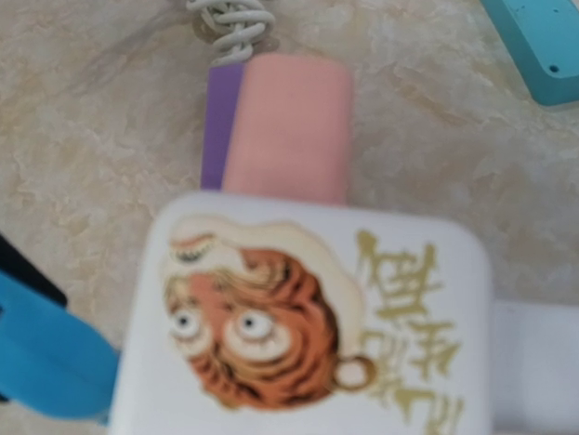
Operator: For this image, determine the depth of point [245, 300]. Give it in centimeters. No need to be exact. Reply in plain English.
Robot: Looking through the camera, point [245, 300] is about 7 centimeters away.
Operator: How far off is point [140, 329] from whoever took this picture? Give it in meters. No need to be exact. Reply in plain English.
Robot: From where the picture was taken, point [140, 329] is about 0.06 meters away.
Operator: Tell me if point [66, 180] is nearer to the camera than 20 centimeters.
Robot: No.
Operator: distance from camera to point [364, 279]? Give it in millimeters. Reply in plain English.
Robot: Along the camera's viewing axis, point [364, 279] is 68 millimeters out.
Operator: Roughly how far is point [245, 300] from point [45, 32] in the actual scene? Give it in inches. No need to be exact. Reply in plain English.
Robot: Measured point to point, point [245, 300] and point [45, 32] are 19 inches apart.
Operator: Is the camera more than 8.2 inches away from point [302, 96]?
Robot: No.
